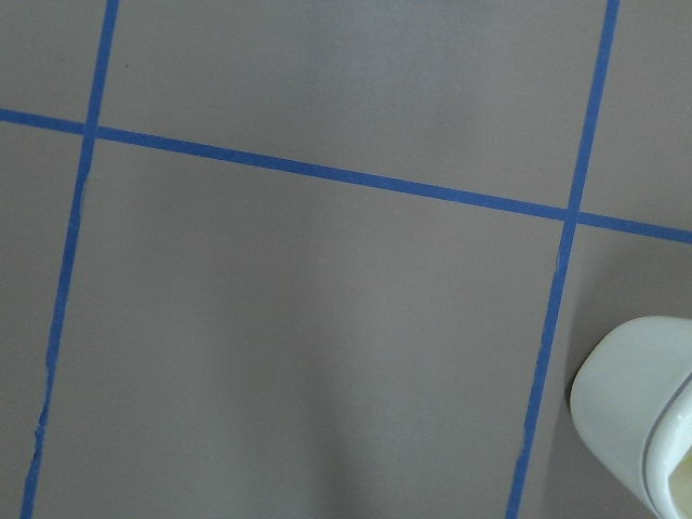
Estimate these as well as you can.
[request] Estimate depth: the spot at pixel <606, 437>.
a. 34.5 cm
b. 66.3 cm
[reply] a. 34.5 cm
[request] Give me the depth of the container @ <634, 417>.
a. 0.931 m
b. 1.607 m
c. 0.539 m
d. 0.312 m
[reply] d. 0.312 m
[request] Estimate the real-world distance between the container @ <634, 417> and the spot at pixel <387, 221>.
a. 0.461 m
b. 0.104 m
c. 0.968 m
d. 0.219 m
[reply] d. 0.219 m
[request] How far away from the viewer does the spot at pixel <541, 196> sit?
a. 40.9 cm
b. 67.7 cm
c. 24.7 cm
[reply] a. 40.9 cm
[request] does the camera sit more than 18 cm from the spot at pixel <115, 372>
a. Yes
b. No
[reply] a. Yes
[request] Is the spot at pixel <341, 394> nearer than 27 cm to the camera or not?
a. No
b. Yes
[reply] a. No
